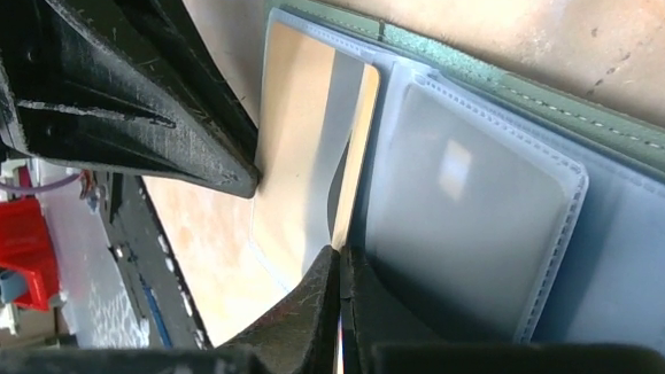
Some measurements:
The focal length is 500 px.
1. What's the camera's distance to the wallet? Answer in a sentence.
From where the picture was taken, the wallet is about 9.3 centimetres away.
2. can u tell if the wallet is left or right of gripper
Answer in a sentence.
For alignment with the wallet, the direction of travel is right.
